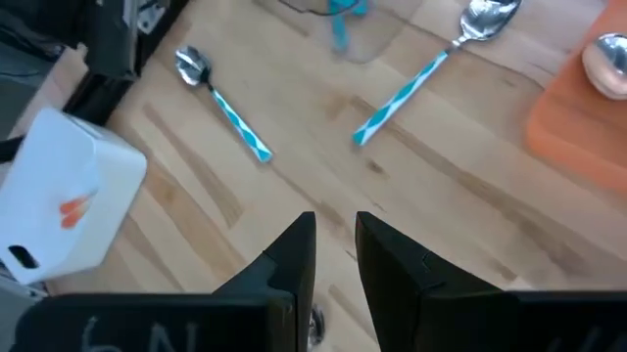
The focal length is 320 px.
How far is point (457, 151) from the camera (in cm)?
29.6
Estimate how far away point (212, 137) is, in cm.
40.3
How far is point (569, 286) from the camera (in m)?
0.250
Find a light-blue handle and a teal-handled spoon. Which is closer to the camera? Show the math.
Light-blue handle: at (375, 122), depth ~ 31.7 cm
Teal-handled spoon: at (484, 15), depth ~ 28.6 cm
Compare the depths: 28.6 < 31.7
Closer to the camera: teal-handled spoon
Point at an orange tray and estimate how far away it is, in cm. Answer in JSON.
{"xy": [578, 120], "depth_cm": 26.4}
